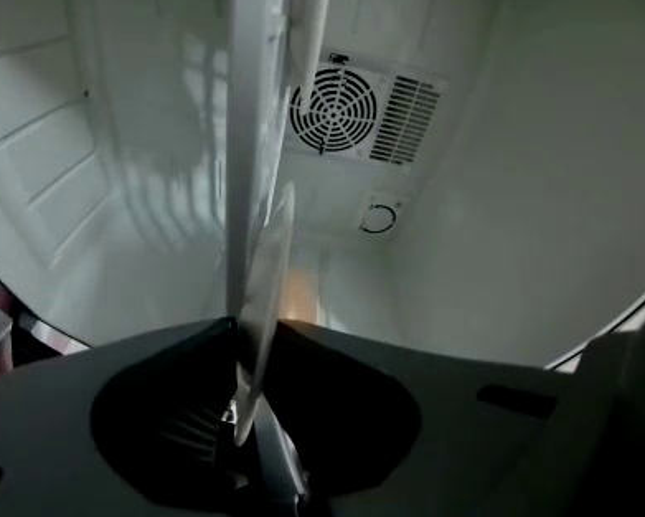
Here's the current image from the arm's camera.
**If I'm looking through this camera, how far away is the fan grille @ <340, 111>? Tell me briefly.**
I'd say 20.5 cm.

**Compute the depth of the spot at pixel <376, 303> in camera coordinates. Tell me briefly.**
Estimated at 30.4 cm.

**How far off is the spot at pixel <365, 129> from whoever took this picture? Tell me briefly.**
It's about 22.4 cm away.

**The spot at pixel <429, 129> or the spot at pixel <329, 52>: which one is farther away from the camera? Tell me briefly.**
It would be the spot at pixel <429, 129>.

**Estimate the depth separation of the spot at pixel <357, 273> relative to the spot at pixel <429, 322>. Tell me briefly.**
Around 6.2 cm, I think.

